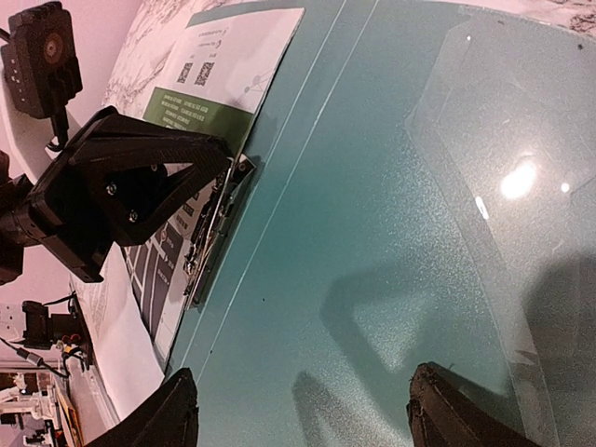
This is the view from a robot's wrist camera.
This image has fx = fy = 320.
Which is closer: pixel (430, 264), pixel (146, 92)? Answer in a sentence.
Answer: Weighing pixel (430, 264) against pixel (146, 92) for camera distance, the nearer is pixel (430, 264).
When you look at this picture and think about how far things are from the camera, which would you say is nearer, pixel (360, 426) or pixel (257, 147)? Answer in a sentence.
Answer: Between pixel (257, 147) and pixel (360, 426), the nearer to the camera turns out to be pixel (360, 426).
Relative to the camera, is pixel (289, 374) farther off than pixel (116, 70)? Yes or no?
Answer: no
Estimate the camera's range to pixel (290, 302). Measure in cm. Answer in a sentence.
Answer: Seen from the camera, pixel (290, 302) lies at a depth of 13.8 cm.
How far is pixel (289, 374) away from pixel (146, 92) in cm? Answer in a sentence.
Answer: Between pixel (289, 374) and pixel (146, 92), the distance is 34.9 cm.
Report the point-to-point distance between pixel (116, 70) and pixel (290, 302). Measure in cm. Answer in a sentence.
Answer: A straight line from pixel (116, 70) to pixel (290, 302) would be 66.0 cm long.
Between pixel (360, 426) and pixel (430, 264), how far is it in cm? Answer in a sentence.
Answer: The 3D distance between pixel (430, 264) and pixel (360, 426) comes to 6.9 cm.
